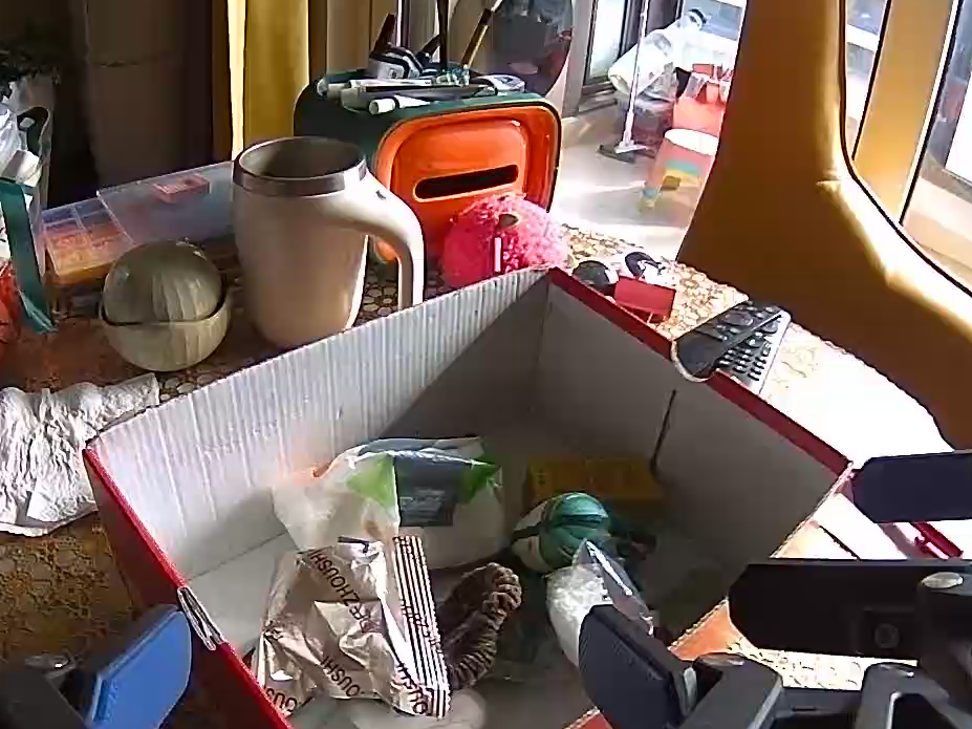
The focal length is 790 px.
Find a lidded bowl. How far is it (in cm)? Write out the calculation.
Location: (162, 302)
Opposite edges: (151, 243), (175, 372)
Span in pixels = sqrt((175 - 151)^2 + (372 - 243)^2) = 131 px
True span ≈ 8.8 cm
Depth = focal length * true span / span in pixels = 790 * 8.8 / 131 = 53.1 cm
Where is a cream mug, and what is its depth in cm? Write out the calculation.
Location: (311, 257)
Opposite edges: (238, 251), (418, 219)
Span in pixels = sqrt((418 - 238)^2 + (251 - 219)^2) = 183 px
True span ≈ 12.1 cm
Depth = focal length * true span / span in pixels = 790 * 12.1 / 183 = 52.2 cm
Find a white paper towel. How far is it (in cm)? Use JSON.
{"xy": [17, 443], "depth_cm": 46.7}
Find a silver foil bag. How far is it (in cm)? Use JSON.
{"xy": [351, 633], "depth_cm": 30.6}
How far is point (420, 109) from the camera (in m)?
0.547
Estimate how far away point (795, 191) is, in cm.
86.6
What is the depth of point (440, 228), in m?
0.612
